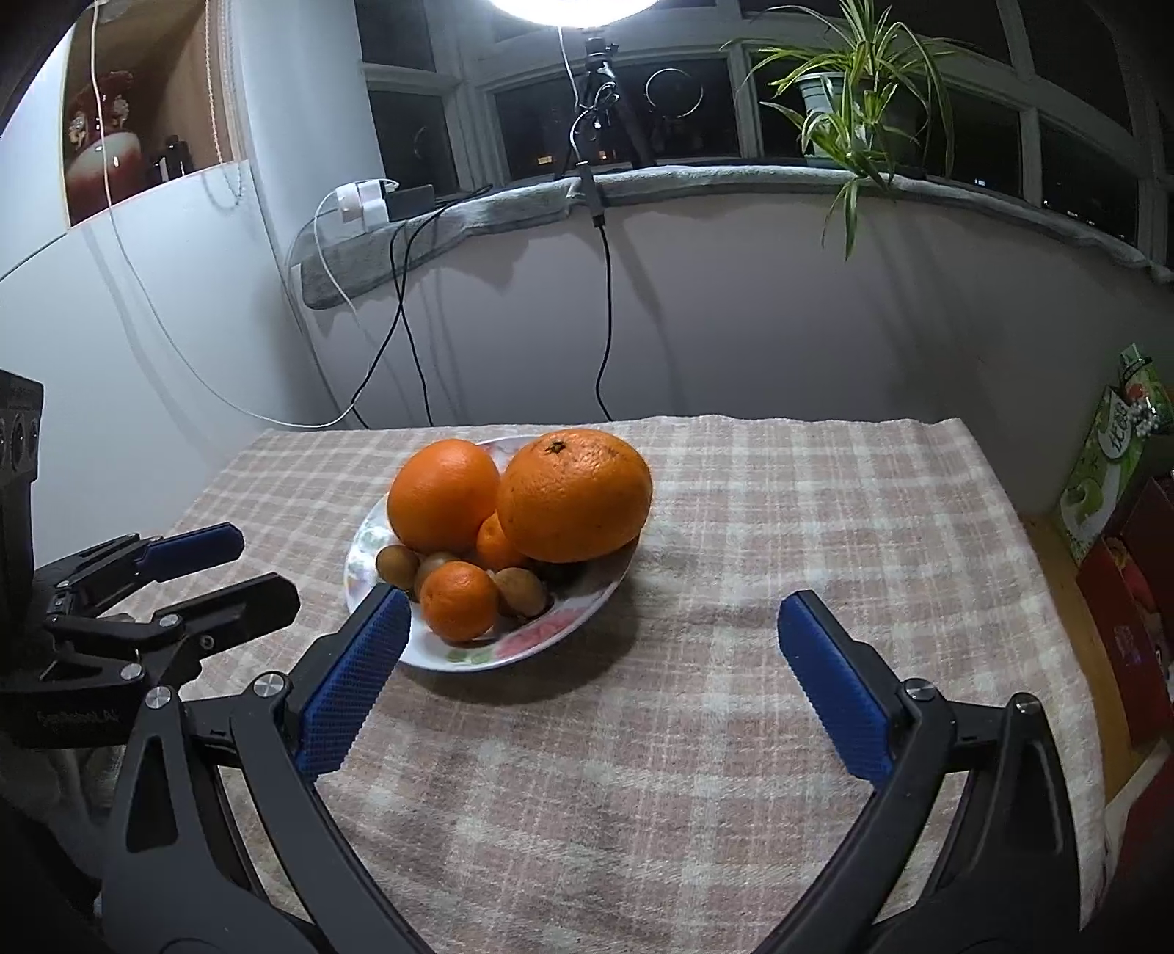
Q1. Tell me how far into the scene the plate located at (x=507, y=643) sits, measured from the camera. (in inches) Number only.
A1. 7.7

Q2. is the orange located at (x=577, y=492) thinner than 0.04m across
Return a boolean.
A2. False

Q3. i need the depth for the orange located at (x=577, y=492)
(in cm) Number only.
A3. 18.8

